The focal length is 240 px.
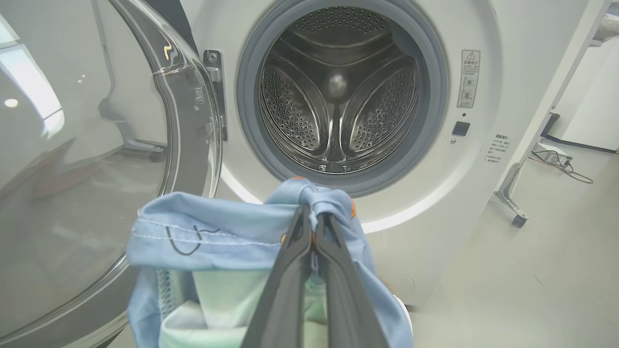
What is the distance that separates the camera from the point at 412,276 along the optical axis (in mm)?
483

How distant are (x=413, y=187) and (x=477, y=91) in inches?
7.20

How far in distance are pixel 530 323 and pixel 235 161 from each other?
0.87 metres

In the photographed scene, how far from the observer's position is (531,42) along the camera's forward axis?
293 mm

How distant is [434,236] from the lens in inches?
16.93

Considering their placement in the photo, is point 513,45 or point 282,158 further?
point 282,158

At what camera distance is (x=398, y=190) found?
17.18 inches

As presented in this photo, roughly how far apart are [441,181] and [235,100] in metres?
0.37

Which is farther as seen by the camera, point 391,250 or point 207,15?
point 391,250

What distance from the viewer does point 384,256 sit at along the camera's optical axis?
0.47m

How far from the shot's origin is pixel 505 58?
0.30 metres

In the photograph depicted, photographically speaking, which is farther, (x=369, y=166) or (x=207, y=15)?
(x=369, y=166)

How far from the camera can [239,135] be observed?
423 mm

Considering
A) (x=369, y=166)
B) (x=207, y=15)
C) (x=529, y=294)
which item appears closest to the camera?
(x=207, y=15)

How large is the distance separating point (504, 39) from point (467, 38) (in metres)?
0.04

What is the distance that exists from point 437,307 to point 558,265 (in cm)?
66.2

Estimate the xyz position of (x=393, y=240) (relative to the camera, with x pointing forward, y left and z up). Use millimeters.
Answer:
(451, -162, -142)

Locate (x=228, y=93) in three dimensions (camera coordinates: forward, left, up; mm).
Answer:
(367, 125, 115)

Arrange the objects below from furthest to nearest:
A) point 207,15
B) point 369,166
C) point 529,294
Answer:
point 529,294 → point 369,166 → point 207,15

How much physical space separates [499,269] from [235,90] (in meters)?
0.95

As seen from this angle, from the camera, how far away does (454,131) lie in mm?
378

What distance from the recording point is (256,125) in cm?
41.1

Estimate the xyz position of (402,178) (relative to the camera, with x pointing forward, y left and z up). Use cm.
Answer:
(42.6, -16.7, -2.1)
